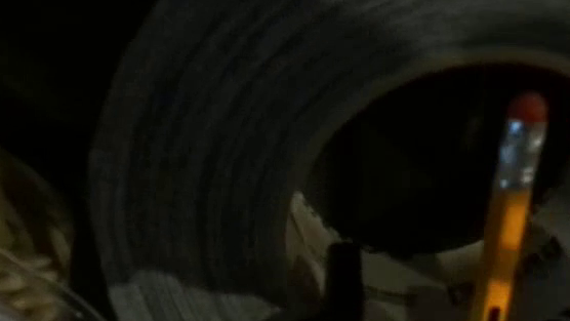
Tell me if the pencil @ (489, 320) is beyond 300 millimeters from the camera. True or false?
false

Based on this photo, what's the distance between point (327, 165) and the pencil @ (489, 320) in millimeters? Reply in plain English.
Best guess: 63 millimeters.

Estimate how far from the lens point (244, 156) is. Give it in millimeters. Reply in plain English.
Its depth is about 143 millimeters.

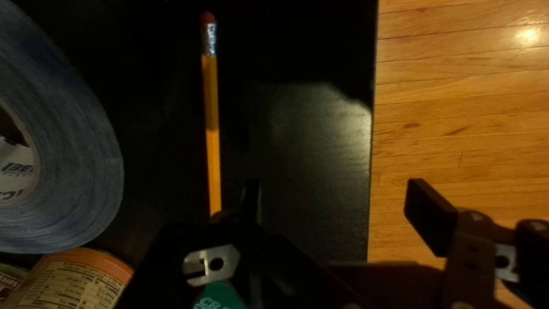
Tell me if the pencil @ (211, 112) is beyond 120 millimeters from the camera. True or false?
true

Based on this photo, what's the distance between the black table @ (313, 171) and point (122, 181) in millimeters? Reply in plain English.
Best guess: 107 millimeters.

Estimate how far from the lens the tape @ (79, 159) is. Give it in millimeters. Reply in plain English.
Its depth is about 139 millimeters.

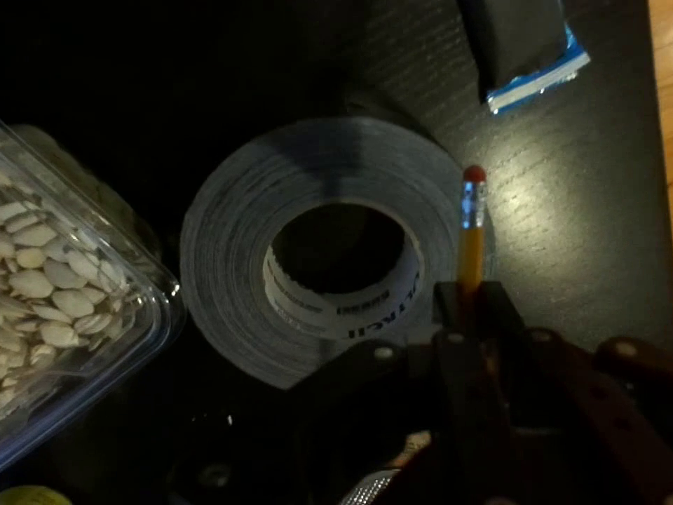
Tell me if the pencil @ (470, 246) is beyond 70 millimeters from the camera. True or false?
true

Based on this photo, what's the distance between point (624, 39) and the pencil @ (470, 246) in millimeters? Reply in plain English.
Best guess: 176 millimeters.

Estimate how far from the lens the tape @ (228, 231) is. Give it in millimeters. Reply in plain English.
Its depth is about 238 millimeters.

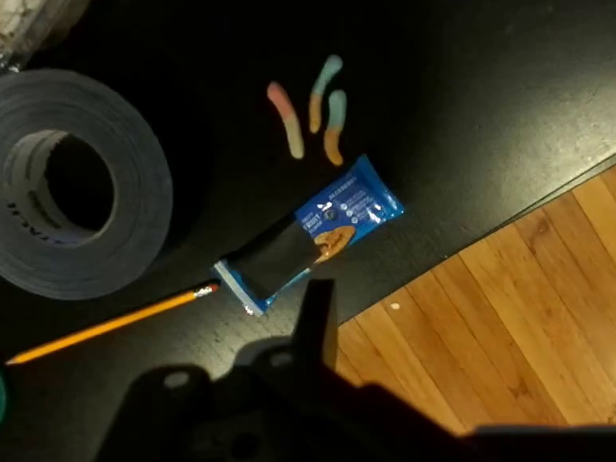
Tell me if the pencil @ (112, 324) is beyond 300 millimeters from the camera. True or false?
true

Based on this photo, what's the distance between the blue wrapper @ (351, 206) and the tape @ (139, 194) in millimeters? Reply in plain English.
Best guess: 141 millimeters.

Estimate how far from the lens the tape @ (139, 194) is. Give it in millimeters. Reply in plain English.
Its depth is about 408 millimeters.

